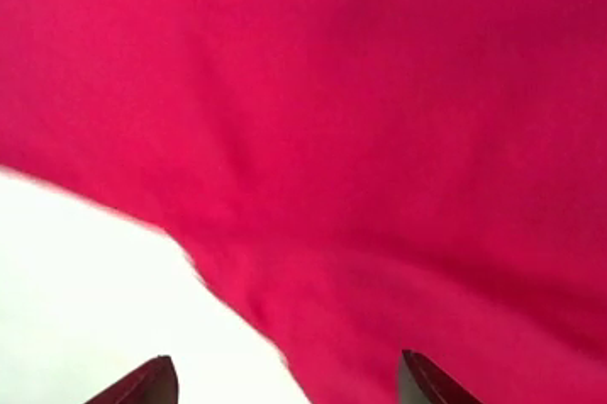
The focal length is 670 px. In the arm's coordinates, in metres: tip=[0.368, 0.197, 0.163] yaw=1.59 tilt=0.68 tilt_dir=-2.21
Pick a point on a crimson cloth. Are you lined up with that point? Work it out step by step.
Crimson cloth: at (507, 123)
Spot straight below the gripper: (484, 196)
Gap right in the image ≈ 0.006 m
Gap up in the image ≈ 0.028 m
Image right, in the arm's axes = (cos(yaw), sin(yaw)) = (cos(1.59), sin(1.59)) = (-0.019, 1.000)
Image up, in the arm's axes = (-sin(yaw), cos(yaw)) = (-1.000, -0.019)
Move = gap right · image right + gap up · image up = 0.006 · (-0.019, 1.000) + 0.028 · (-1.000, -0.019) = (-0.028, 0.005) m
Target = tip + move = (0.368, 0.197) + (-0.028, 0.005) = (0.340, 0.202) m
Distance to move = √((-0.028)² + 0.005²) = 0.028 m
Lined up (within 0.02 m)? 0.028 ≥ 0.02, so no
